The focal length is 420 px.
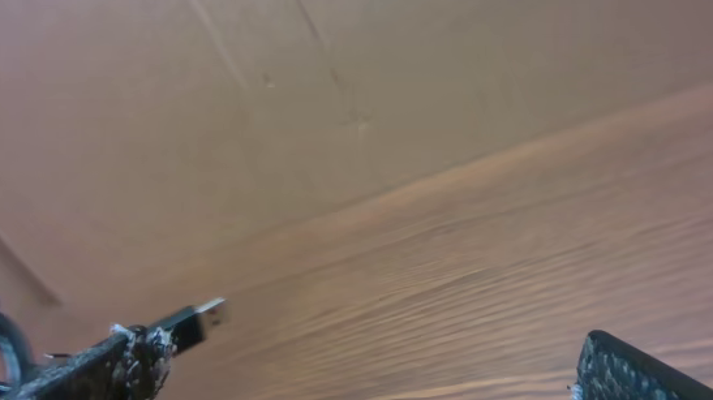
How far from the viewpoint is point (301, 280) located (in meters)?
0.545

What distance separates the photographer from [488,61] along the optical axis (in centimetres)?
54.5

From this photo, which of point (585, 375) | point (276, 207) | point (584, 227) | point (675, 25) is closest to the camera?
point (585, 375)

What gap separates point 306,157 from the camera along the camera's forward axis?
2.191ft

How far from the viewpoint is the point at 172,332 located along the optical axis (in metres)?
0.171

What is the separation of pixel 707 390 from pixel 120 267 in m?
0.977

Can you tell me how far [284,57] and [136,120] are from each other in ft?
0.939

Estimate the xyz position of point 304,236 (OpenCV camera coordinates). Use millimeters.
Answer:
(-80, 56, 662)

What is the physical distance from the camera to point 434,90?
22.73 inches

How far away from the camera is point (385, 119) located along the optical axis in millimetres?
612

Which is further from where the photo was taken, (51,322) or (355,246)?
(51,322)

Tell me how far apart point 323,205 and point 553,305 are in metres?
0.440

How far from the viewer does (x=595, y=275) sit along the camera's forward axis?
32.6 centimetres

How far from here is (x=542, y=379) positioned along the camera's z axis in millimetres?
274

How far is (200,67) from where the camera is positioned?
635 mm

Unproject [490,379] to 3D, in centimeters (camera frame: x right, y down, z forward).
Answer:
(9.4, 12.6, 29.2)

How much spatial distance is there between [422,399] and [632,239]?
21.5 centimetres

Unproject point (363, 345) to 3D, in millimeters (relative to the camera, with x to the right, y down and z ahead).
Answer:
(6, 132, 385)

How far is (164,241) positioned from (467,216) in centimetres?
59.5

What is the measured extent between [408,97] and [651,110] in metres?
0.303

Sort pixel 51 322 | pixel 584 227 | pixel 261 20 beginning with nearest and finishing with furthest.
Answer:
pixel 584 227 → pixel 261 20 → pixel 51 322

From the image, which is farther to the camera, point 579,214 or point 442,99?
point 442,99
